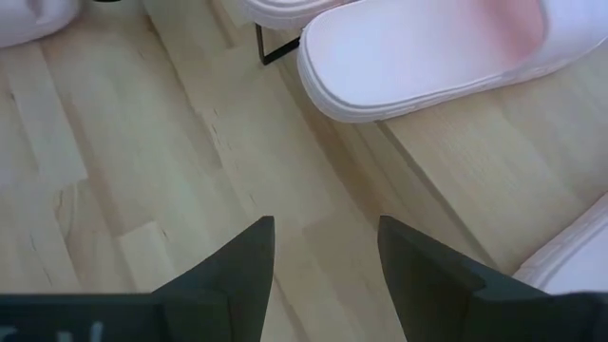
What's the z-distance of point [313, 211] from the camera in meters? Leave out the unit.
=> 0.344
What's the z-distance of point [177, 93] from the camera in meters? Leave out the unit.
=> 0.377
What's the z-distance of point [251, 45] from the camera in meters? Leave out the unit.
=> 0.397
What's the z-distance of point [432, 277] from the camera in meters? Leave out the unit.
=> 0.072
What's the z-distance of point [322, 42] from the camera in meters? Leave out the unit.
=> 0.190
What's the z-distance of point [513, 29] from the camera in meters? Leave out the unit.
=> 0.197
